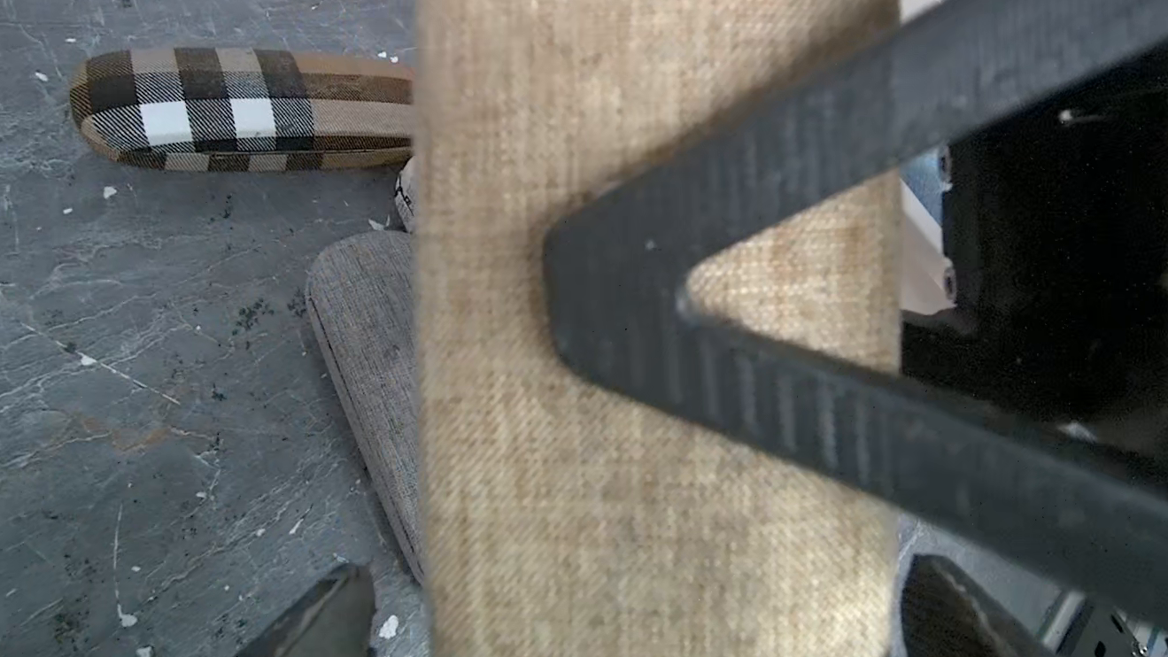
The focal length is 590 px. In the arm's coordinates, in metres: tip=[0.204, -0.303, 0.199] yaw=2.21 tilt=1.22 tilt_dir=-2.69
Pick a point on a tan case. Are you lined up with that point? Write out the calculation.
Tan case: at (645, 543)
Where the gripper would land, going straight down: (642, 606)
Offset right in the image ≈ -0.015 m
Offset up in the image ≈ -0.001 m
Image right, in the arm's axes = (cos(yaw), sin(yaw)) = (cos(2.21), sin(2.21)) = (-0.597, 0.803)
Image up, in the arm's axes = (-sin(yaw), cos(yaw)) = (-0.803, -0.597)
Move = offset right × image right + offset up × image up = -0.015 × (-0.597, 0.803) + (-0.001) × (-0.803, -0.597) = (0.010, -0.011) m
Target = tip + move = (0.204, -0.303) + (0.010, -0.011) = (0.214, -0.314) m
Length of the move = √(0.010² + (-0.011)²) = 0.015 m
Lined up (within 0.02 m)? 0.015 < 0.02, so yes
